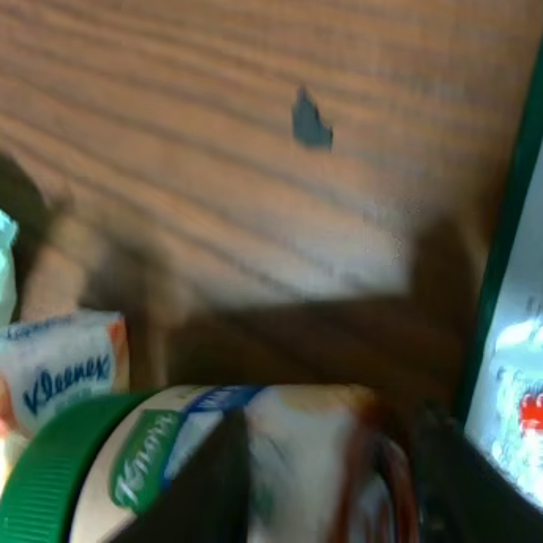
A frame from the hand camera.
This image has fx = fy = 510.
Across and up/down, how far is the green lid at pixel [37, 504] from where the TCP is pointing? Round it. Answer: left by 0.06 m, down by 0.02 m
